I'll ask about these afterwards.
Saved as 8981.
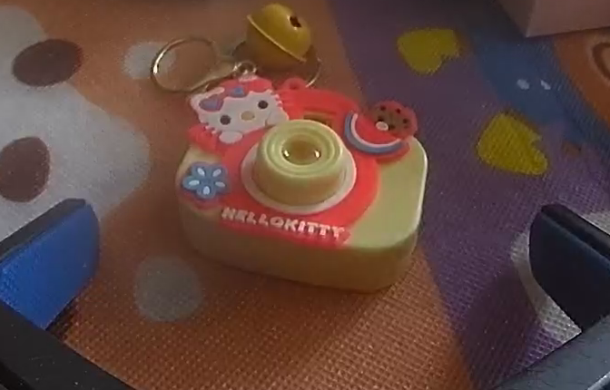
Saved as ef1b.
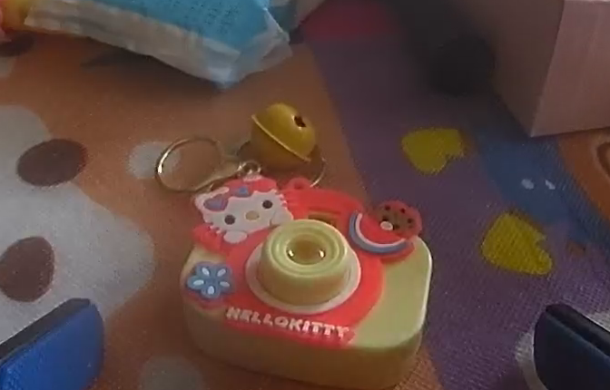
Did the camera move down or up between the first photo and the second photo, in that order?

Up

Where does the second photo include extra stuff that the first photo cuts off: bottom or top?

Top

